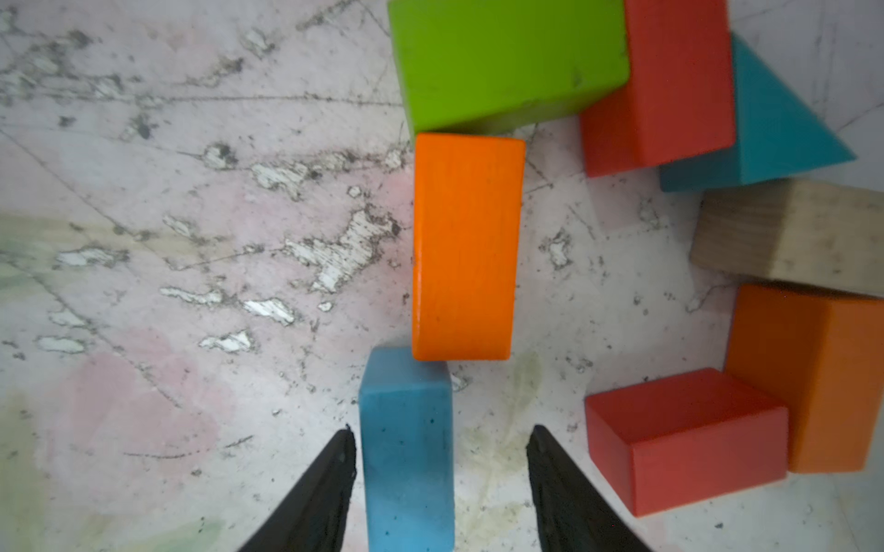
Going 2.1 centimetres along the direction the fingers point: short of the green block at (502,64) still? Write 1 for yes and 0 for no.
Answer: 1
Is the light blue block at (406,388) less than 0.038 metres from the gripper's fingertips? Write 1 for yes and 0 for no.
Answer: 1
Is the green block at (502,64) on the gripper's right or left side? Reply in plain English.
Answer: In the photo, the green block at (502,64) is found to the right of the gripper.
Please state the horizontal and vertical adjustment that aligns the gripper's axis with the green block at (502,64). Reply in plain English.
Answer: The alignment correction needed for the green block at (502,64) in the gripper's own frame is 1.6 centimetres to the right and 9.7 centimetres up.
